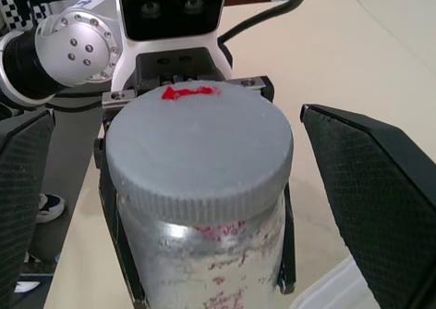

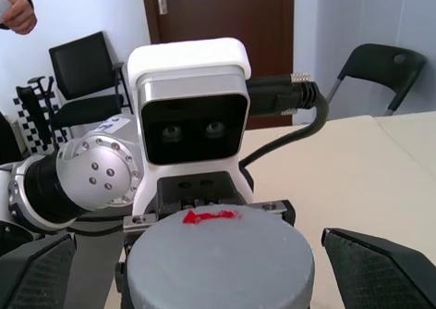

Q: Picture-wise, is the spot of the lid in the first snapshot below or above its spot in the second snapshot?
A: Above
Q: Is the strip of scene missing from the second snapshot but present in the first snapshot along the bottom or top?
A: Bottom
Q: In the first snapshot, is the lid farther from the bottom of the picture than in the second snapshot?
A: Yes
